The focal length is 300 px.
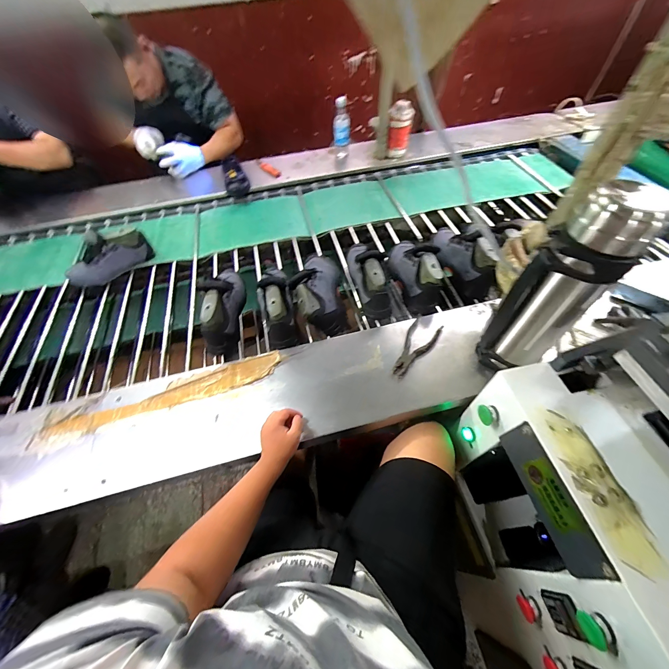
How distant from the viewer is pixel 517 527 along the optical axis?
28.44 inches

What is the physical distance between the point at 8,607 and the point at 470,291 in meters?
1.37

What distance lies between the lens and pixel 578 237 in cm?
44.4

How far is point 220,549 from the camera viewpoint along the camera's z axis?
1.473ft

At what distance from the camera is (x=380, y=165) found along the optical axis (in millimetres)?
1442

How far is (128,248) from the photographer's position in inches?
40.17

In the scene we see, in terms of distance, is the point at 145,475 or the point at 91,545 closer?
the point at 145,475

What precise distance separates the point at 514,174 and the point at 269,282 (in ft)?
4.29

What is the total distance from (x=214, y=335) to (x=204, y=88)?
1.35m

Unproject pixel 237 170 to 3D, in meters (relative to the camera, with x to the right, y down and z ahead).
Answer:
(-0.451, -0.758, 1.374)

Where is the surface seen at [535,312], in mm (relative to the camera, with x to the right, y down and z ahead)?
(386, -42, 571)

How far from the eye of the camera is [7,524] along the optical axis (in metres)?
0.57

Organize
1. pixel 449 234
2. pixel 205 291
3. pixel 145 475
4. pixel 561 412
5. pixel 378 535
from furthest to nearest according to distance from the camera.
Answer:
pixel 449 234 > pixel 205 291 > pixel 145 475 > pixel 378 535 > pixel 561 412

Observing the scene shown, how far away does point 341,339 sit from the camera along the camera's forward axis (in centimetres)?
77.2

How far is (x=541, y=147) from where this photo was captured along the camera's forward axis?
1.51 metres

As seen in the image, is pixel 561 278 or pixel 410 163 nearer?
pixel 561 278

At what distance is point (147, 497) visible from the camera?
1.24 metres

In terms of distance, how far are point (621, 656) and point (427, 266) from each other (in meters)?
0.75

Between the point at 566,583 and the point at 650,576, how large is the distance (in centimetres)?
14.9

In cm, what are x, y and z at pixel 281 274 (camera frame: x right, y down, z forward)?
(-15.6, -17.8, 87.8)

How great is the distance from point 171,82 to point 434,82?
1217mm

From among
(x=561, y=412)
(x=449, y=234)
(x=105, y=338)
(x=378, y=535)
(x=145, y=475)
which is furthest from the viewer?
(x=105, y=338)

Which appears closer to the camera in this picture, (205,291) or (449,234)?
(205,291)
